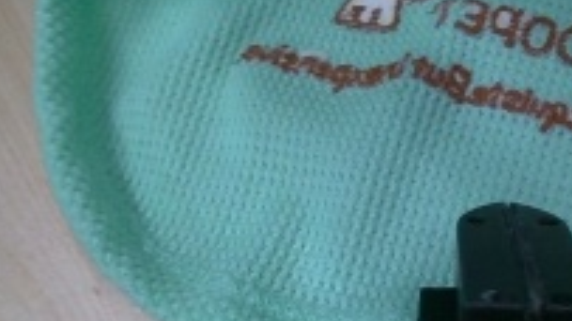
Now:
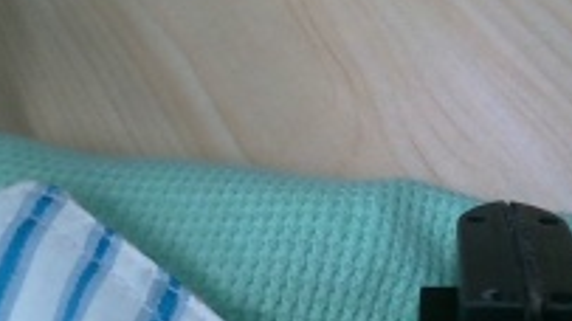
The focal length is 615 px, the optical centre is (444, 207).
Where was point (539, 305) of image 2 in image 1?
on the gripper
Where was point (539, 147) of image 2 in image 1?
out of view
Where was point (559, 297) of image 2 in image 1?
on the gripper
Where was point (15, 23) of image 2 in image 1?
out of view
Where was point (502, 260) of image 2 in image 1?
on the gripper
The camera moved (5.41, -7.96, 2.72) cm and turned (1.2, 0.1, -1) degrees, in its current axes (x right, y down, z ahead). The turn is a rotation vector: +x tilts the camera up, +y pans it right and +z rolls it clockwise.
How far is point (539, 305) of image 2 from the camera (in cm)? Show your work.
In image 1: it moves with the camera, so can't triangulate
Estimated depth ≈ 7.2 cm
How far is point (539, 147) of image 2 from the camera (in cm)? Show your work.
In image 1: out of view, so can't triangulate
Estimated depth ≈ 13.0 cm
